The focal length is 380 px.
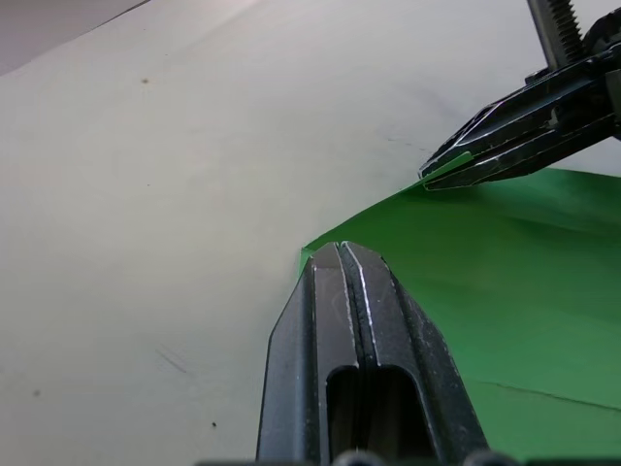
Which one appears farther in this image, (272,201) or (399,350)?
(272,201)

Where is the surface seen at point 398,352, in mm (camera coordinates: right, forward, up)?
(14, 61, -19)

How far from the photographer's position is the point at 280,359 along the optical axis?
0.205ft

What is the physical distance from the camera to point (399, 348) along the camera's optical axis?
0.202 ft

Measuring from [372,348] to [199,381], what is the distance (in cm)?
8.2

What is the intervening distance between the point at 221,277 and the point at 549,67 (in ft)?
0.541

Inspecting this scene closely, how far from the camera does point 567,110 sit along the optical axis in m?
0.146

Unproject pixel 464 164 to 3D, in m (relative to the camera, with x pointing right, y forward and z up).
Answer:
(0.064, 0.159, 0.028)

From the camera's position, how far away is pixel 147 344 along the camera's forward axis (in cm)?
12.8

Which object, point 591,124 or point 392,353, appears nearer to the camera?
point 392,353

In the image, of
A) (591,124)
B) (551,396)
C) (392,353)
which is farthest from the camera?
(591,124)

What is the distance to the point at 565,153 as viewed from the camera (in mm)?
150

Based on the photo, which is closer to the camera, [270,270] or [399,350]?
[399,350]

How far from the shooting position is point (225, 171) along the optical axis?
0.587 ft

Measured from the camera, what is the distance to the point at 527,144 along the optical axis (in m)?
0.150

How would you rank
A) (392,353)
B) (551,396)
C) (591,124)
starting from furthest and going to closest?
1. (591,124)
2. (551,396)
3. (392,353)

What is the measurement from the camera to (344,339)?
61 mm

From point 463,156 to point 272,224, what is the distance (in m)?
0.084

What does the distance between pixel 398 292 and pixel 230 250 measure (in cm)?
9.4

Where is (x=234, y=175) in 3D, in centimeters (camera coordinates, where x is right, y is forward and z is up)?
(-3.6, 17.7, 2.6)

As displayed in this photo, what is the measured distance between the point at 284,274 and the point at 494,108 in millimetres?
112

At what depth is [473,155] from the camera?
0.513ft
